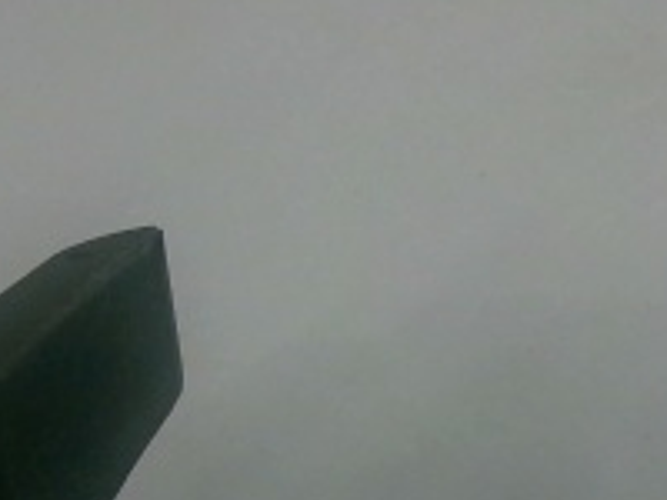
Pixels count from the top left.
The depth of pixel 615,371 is 14.5 cm.
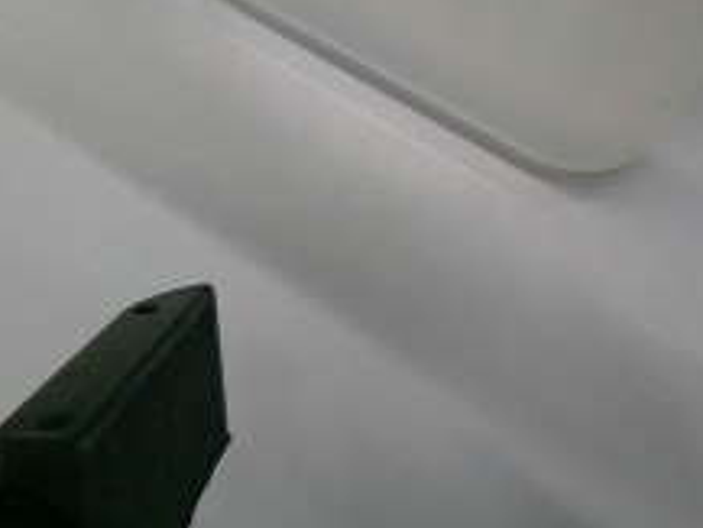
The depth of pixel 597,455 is 13.1 cm.
